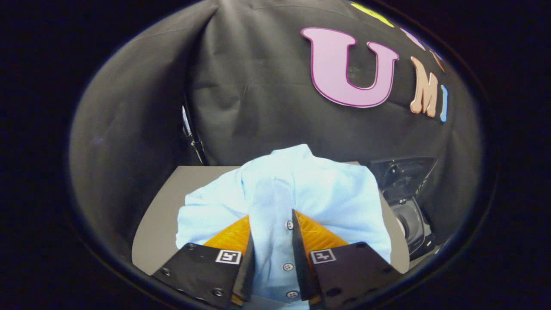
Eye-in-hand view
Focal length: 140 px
Q1. Give the depth of point [193, 153] relative to the camera.
1: 40.7 cm 2: 20.4 cm
A1. 1

Q2. Give the depth of the square black-and-white tag @ [228, 256] relative to the camera.
1: 4.0 cm 2: 5.7 cm
A2. 2

Q3. Give the depth of point [267, 142] relative to the camera.
1: 48.1 cm 2: 32.7 cm 3: 22.3 cm 4: 15.2 cm
A3. 1

